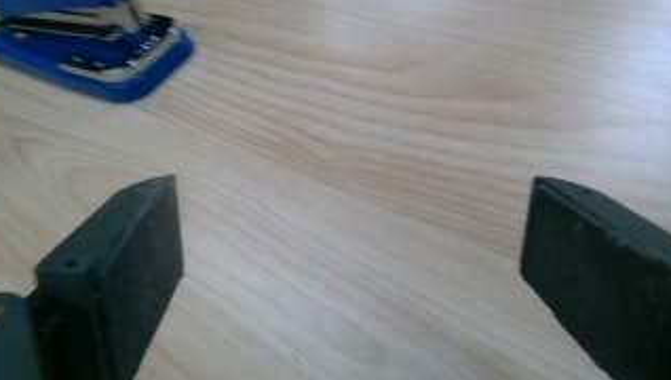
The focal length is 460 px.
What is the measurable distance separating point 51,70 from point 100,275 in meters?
0.225

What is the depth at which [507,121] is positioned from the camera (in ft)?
0.607

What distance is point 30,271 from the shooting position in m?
0.162

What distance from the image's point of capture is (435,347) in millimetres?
128

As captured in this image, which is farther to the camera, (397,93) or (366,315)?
(397,93)

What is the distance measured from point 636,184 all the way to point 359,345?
0.108 m

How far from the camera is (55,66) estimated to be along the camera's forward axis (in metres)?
0.234

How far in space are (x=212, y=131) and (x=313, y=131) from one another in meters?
0.046

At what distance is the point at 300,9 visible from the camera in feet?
0.871

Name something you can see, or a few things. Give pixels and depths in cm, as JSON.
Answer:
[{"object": "stapler", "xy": [85, 26], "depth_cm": 23.0}]

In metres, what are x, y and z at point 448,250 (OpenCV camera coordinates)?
(0.036, 0.019, 0.149)

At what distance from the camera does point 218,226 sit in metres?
0.165

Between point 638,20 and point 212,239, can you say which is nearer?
point 212,239

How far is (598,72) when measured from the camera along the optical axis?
0.650 feet

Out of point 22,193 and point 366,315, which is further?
point 22,193

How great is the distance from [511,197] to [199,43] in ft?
0.615

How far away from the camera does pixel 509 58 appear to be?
21.2 cm

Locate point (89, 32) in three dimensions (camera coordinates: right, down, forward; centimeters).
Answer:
(-12.9, -8.2, 23.2)
